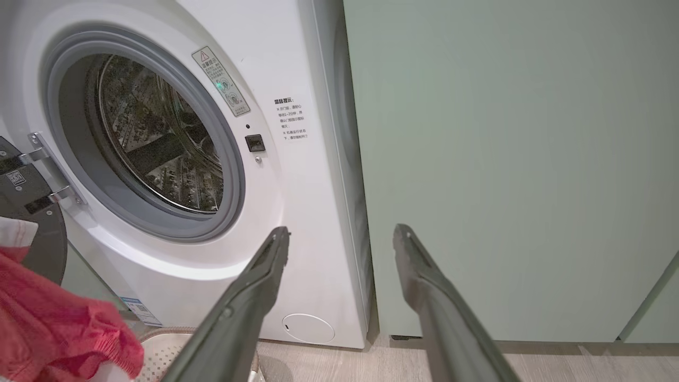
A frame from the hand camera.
1. Hey, which is nearer the camera, the spot at (601,298) or the spot at (531,221)?
(A) the spot at (531,221)
(B) the spot at (601,298)
(A)
2. Estimate the real-world distance between the spot at (581,320) and the spot at (531,221).
(A) 11.8 cm
(B) 24.6 cm
(C) 5.7 cm
(B)
3. Looking at this photo, would you say the spot at (130,185) is nearer to the camera than the spot at (581,320)?
(A) No
(B) Yes
(A)
4. Which is closer: the spot at (475,244), the spot at (519,24)?
(A) the spot at (519,24)
(B) the spot at (475,244)
(A)
